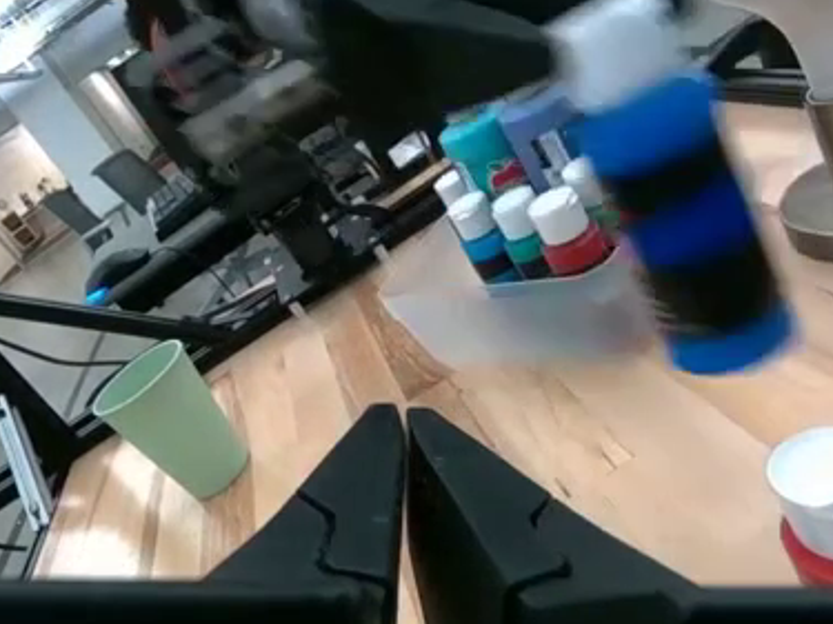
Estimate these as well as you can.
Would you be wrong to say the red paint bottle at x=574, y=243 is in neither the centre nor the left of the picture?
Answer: No
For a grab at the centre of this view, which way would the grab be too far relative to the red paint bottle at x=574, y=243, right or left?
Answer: Left
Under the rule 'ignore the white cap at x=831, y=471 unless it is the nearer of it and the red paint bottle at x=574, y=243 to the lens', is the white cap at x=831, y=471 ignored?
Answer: No
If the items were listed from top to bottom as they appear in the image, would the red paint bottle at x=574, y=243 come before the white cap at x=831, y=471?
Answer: Yes
